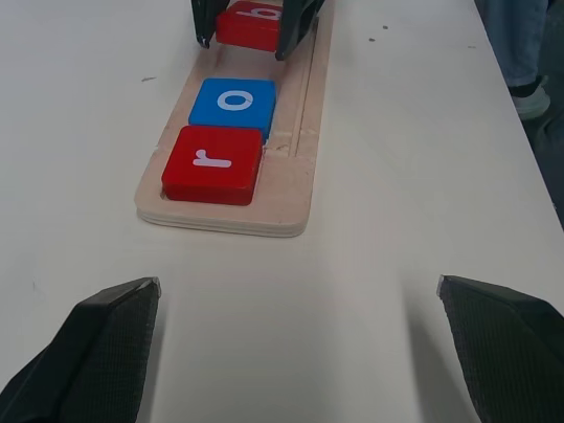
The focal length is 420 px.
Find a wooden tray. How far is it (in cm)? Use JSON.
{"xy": [277, 214], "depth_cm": 13.7}
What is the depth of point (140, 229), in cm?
14.0
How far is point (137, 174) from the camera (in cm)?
15.4
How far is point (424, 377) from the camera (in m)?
0.11
